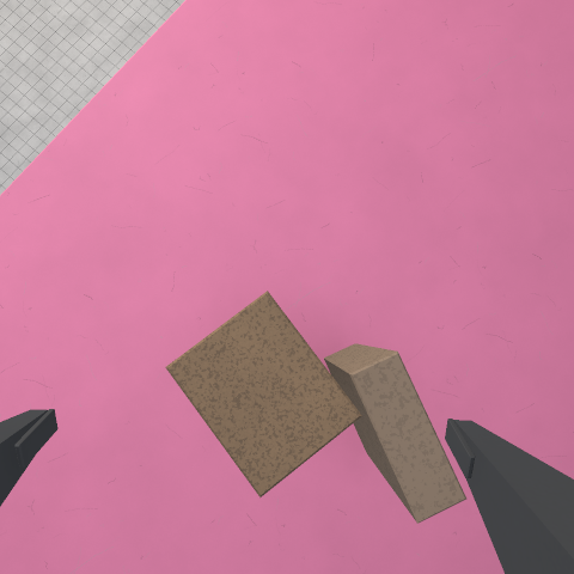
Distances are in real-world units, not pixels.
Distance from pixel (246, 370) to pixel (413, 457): 81 millimetres
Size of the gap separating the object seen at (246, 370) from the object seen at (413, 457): 5 millimetres
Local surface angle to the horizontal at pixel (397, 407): 0 deg
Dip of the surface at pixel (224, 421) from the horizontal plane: 0 deg
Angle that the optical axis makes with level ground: 84 deg
